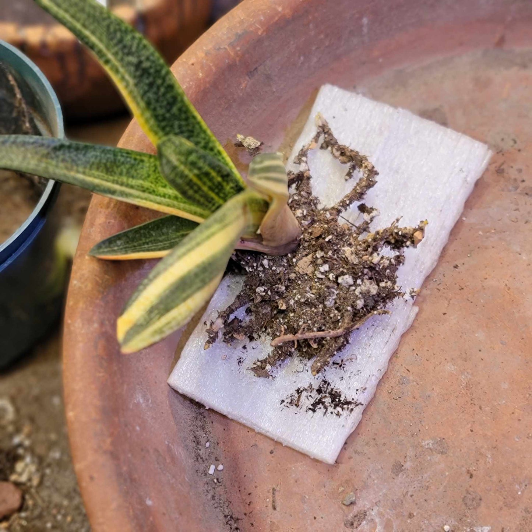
Question: Tell me how far into the scene the yellow striped leaf seen at <183, 278> sits, measured from the camera.
Answer: The depth is 23.8 cm.

Question: Find the distance between the yellow striped leaf seen at <183, 278> and the spot at pixel <83, 252>.
Answer: My estimate is 6.9 cm.

Question: Could you estimate how far the spot at pixel <83, 252> is from the camera?
Answer: Maybe 29.1 cm.

Question: What is the distance between the camera and the spot at pixel <412, 2>?
Answer: Maybe 33.3 cm.

Question: Please estimate how far the spot at pixel <362, 298> lies from the spot at pixel <412, 2>.
Answer: Approximately 13.4 cm.

Question: I'd like the distance from the camera to the spot at pixel <362, 298>.
Answer: It's about 29.8 cm away.

Question: How much distance separates the camera from the spot at pixel <452, 256>?
Answer: Estimated at 32.5 cm.

